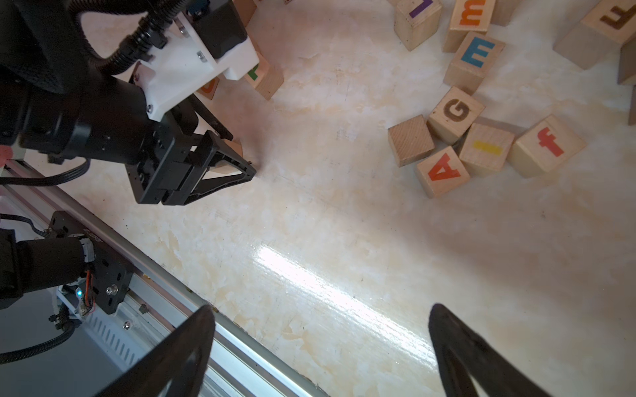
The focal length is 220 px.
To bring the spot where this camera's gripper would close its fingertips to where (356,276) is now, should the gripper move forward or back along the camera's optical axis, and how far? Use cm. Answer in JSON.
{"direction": "forward", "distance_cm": 12.4}

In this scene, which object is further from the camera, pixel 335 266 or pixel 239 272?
pixel 239 272

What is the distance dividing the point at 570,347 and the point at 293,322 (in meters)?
0.227

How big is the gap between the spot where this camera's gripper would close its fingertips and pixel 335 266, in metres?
0.134

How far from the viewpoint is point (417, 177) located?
211 mm

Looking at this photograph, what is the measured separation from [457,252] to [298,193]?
160 mm

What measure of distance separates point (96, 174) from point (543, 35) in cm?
58.1

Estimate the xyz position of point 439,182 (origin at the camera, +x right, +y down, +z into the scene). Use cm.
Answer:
(9.7, -0.8, 17.8)

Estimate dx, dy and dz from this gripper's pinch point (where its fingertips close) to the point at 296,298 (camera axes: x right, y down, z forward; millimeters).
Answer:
(-24, 54, 141)

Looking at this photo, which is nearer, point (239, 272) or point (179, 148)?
point (179, 148)

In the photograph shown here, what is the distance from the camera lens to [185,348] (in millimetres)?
79

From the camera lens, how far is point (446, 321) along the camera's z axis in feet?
0.266

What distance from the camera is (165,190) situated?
18.0 centimetres

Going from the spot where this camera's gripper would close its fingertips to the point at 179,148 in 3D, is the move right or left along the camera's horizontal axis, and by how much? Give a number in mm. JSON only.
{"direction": "left", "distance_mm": 103}

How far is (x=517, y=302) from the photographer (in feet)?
0.588

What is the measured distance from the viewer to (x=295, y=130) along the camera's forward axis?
25.5 cm

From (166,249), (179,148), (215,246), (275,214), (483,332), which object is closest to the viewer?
(179,148)

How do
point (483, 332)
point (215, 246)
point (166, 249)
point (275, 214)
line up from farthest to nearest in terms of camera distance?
point (166, 249) > point (215, 246) > point (275, 214) > point (483, 332)

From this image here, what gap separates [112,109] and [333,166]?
17.7 centimetres

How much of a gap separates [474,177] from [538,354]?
136 mm

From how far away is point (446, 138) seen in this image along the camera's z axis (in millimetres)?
193

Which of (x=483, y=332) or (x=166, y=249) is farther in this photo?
(x=166, y=249)

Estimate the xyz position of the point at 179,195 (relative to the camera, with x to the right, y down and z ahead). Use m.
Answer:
(-0.119, 0.002, 0.190)

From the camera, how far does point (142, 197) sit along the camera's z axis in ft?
0.567

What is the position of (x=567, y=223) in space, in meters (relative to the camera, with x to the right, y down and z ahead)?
(0.195, 0.023, 0.174)

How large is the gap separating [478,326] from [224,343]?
26.1 centimetres

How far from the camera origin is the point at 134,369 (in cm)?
6.5
